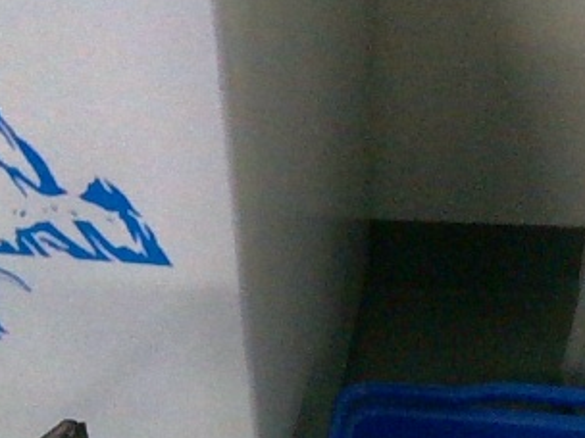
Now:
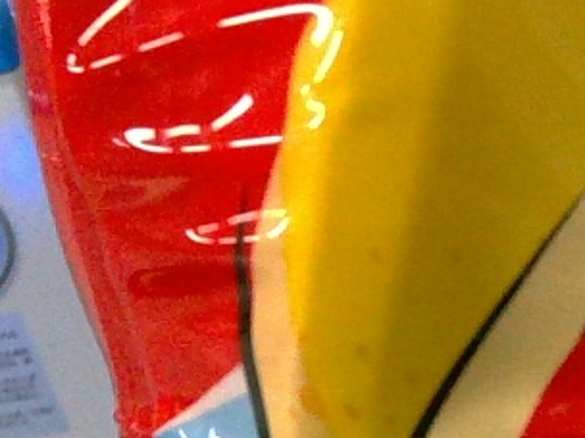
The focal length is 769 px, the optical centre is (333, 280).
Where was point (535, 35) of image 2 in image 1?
out of view
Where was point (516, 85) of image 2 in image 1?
out of view
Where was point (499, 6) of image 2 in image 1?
out of view
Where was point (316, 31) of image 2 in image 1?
out of view
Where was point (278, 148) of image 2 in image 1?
out of view
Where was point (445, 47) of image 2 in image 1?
out of view
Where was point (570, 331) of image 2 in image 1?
out of view
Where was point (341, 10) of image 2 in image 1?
out of view
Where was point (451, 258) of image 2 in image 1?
out of view
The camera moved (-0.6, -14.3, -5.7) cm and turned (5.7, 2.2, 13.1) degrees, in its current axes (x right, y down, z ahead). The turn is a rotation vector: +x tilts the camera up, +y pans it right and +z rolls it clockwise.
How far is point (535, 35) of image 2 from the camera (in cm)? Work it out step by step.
Match in image 1: out of view, so can't triangulate
Depth ≈ 6.2 cm
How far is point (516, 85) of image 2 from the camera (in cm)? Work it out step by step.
Match in image 1: out of view, so can't triangulate
Depth ≈ 6.3 cm
